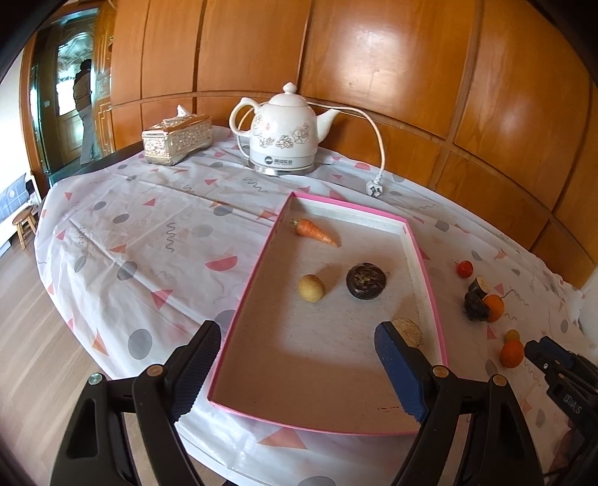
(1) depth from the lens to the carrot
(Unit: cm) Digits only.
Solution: 29.1
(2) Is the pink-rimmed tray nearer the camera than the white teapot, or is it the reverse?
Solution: pink-rimmed tray
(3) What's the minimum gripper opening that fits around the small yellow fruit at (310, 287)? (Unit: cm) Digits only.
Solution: 2.3
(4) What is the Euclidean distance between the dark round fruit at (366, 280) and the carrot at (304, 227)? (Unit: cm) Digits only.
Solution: 10.9
